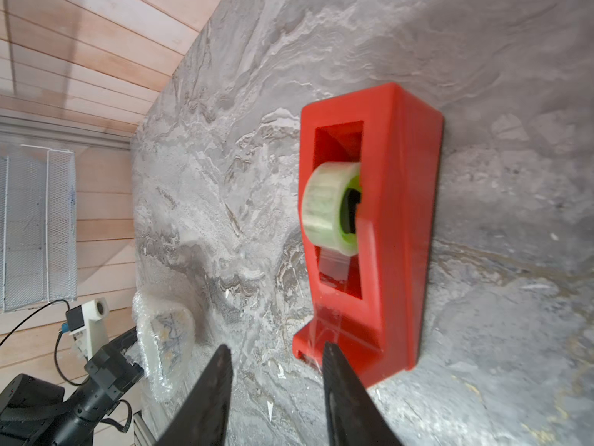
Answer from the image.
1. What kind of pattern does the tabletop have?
A grey marbled, stone-like pattern
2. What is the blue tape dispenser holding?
The dispenser is red, not blue, and it holds a roll of clear tape.
3. I'm aiming for the point @ (168, 336): left or right from here?
The point @ (168, 336)? left.
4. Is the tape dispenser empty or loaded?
It is loaded with a roll of tape.
